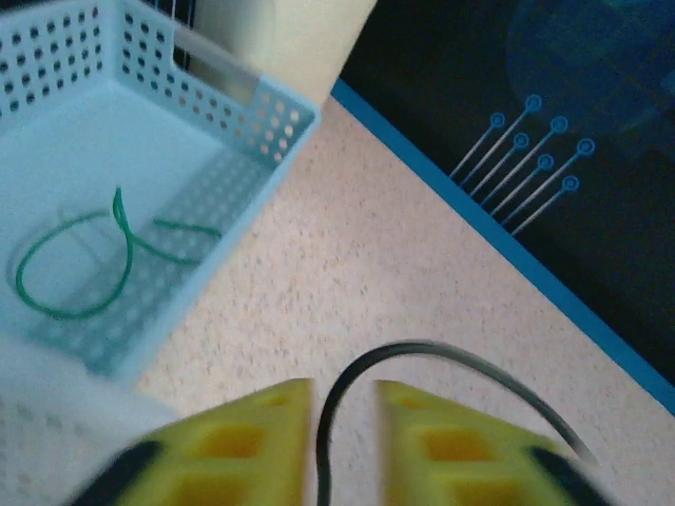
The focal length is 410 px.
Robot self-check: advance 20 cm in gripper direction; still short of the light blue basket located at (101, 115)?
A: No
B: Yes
B
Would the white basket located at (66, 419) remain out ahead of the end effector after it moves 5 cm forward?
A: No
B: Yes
A
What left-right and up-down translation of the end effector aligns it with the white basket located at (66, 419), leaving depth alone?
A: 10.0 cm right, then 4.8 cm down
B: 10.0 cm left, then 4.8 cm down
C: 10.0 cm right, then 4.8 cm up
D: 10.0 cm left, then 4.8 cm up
B
